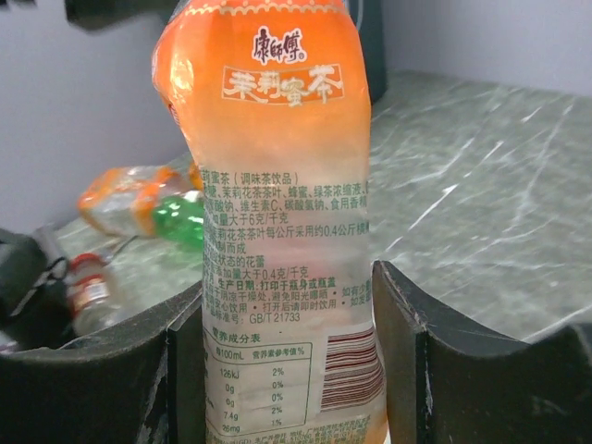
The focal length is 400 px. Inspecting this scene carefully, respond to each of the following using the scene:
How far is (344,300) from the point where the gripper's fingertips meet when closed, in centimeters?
5.9

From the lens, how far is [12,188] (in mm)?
675

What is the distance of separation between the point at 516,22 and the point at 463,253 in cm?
42.2

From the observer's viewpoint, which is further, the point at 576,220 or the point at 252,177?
the point at 576,220

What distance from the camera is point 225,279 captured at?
3.43 inches

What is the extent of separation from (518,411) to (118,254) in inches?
24.73

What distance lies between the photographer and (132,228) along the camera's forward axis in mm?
604

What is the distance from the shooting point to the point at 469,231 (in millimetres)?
442

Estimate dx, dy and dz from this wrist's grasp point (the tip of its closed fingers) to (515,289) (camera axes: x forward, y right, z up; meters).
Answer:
(0.221, 0.206, -0.047)

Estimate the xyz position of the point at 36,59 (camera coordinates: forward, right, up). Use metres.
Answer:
(0.626, -0.391, 0.245)

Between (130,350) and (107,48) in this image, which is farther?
(107,48)

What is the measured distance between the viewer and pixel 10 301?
410 mm

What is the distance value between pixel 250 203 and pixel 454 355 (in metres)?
0.05

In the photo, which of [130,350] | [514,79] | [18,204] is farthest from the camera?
[18,204]

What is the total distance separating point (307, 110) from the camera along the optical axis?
0.08 m

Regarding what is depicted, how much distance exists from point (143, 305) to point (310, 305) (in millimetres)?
468

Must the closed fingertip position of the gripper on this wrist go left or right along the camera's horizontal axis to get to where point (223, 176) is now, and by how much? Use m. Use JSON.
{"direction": "left", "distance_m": 0.019}

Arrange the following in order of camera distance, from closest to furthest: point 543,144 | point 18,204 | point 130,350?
point 130,350, point 543,144, point 18,204

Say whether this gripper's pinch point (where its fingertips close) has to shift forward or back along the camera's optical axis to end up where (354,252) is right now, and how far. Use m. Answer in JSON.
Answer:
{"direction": "back", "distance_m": 0.060}

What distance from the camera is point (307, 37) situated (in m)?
0.08

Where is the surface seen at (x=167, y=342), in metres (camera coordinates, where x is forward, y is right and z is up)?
(0.083, -0.026, -0.024)

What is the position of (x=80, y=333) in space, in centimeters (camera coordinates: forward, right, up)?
(45.0, -23.4, -12.1)

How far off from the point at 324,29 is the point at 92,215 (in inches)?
24.66

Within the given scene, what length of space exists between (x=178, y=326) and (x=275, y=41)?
6.3 cm

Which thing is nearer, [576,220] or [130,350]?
[130,350]

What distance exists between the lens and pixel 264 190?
0.08m

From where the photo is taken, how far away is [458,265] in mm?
411
